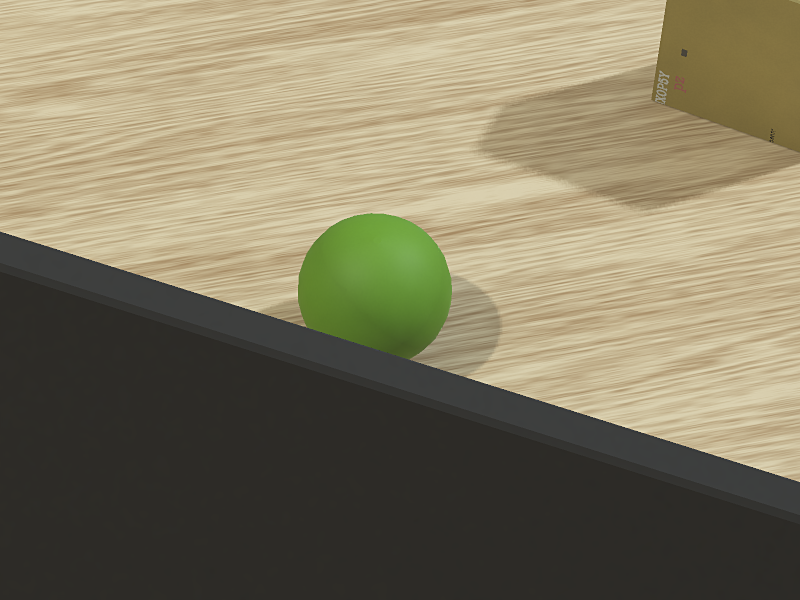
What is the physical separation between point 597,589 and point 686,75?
0.69 meters

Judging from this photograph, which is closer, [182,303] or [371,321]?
[182,303]

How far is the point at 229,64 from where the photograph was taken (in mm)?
1193

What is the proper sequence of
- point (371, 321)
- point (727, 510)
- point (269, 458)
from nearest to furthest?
1. point (727, 510)
2. point (269, 458)
3. point (371, 321)

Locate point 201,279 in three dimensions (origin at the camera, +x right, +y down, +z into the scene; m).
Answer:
(-0.075, -0.008, 1.123)

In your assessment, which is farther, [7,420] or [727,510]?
[7,420]

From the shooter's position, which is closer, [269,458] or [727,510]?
[727,510]

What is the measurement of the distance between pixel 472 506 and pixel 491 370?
0.60m

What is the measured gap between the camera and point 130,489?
532 millimetres

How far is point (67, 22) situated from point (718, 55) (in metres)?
0.27

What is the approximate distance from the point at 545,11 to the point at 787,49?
0.12m

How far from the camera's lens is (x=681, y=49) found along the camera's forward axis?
1.16 m

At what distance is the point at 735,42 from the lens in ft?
3.76

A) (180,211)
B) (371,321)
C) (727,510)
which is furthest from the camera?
(180,211)

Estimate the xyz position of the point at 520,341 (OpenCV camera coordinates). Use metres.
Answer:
(0.045, 0.016, 1.110)

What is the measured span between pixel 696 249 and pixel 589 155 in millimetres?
62

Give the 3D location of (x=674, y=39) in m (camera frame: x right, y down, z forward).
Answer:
(0.108, -0.102, 1.159)

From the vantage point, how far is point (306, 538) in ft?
1.72

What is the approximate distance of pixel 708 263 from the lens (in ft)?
3.73

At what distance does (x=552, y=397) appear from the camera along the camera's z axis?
1094mm

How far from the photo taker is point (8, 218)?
3.733 feet

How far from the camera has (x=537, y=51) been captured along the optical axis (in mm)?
1205

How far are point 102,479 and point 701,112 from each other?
2.233 ft
